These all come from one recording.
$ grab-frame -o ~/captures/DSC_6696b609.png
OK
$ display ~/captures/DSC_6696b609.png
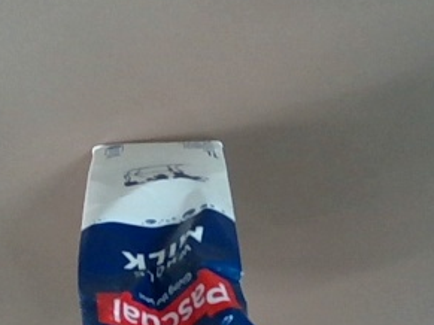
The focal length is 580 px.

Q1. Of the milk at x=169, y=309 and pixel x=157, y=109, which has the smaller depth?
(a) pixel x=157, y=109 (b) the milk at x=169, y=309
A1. (b) the milk at x=169, y=309

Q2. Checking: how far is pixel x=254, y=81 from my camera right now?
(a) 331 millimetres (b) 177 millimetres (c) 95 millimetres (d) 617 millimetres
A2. (a) 331 millimetres

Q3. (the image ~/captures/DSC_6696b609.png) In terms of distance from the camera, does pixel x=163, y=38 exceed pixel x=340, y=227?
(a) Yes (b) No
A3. (b) No

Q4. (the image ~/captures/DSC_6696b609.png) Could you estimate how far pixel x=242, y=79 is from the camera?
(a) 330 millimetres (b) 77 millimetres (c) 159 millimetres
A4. (a) 330 millimetres

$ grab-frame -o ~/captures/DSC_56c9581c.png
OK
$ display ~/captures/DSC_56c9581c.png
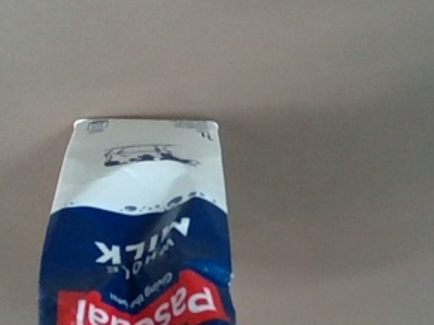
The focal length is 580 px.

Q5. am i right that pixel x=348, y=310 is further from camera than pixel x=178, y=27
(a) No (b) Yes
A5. (b) Yes

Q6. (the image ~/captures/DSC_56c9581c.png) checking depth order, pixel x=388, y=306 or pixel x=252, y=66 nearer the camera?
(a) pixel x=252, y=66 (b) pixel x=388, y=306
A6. (a) pixel x=252, y=66

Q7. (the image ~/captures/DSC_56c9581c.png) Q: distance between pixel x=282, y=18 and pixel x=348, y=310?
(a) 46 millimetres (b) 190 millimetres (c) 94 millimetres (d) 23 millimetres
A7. (b) 190 millimetres

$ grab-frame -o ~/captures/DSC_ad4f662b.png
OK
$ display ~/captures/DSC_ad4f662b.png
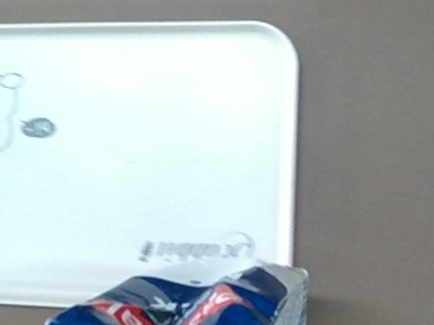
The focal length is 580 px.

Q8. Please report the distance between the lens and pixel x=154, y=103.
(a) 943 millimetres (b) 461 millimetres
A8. (b) 461 millimetres

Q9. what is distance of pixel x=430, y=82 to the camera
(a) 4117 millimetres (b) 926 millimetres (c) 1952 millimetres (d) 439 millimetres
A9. (d) 439 millimetres

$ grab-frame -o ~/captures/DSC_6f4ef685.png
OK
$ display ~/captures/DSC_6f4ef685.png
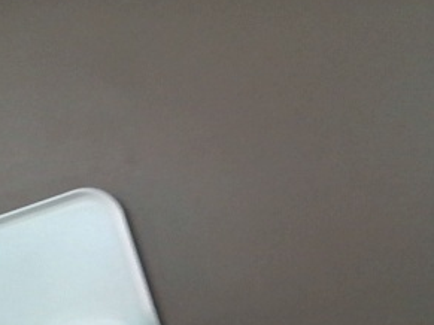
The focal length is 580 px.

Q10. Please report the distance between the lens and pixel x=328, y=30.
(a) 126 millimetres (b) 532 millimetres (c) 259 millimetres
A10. (b) 532 millimetres

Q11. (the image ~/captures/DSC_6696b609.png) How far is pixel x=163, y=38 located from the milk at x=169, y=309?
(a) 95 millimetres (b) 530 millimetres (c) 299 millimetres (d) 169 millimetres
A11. (d) 169 millimetres

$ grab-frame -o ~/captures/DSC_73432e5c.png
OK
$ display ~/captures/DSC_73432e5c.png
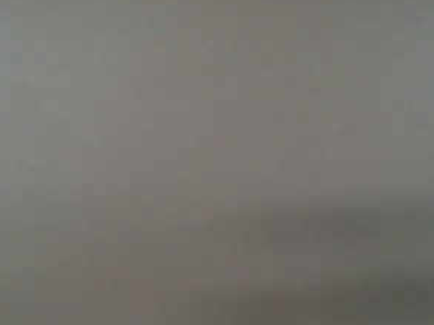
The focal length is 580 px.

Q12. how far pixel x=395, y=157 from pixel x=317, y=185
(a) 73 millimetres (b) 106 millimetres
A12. (a) 73 millimetres

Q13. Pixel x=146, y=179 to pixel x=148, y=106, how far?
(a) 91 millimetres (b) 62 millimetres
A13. (b) 62 millimetres

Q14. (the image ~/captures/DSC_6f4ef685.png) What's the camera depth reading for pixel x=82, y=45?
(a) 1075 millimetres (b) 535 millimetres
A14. (b) 535 millimetres

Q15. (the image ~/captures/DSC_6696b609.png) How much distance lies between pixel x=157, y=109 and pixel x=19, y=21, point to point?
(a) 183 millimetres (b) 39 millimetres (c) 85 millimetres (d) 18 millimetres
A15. (c) 85 millimetres

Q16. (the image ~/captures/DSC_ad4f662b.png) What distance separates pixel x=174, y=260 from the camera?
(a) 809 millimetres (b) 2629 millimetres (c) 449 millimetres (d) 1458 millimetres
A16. (c) 449 millimetres

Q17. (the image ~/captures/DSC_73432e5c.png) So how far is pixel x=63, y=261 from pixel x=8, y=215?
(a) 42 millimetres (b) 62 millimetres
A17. (b) 62 millimetres

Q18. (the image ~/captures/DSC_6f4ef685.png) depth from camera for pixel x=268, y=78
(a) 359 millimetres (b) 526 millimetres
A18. (b) 526 millimetres

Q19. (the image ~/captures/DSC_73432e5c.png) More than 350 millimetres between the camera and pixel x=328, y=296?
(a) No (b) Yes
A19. (b) Yes

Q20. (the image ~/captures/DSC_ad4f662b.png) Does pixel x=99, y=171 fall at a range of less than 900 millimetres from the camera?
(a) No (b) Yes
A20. (b) Yes

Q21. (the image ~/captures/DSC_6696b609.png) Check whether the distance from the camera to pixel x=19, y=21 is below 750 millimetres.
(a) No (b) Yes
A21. (b) Yes

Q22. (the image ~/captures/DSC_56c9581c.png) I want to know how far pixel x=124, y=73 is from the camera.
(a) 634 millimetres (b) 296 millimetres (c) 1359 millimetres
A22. (b) 296 millimetres

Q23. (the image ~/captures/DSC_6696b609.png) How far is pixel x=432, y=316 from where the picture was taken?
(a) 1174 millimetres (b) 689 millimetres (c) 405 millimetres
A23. (c) 405 millimetres

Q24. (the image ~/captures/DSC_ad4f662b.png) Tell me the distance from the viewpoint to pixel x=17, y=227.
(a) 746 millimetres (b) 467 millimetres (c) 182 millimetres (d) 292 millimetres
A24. (b) 467 millimetres

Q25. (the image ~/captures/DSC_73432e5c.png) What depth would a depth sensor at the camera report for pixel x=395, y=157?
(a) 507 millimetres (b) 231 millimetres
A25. (a) 507 millimetres

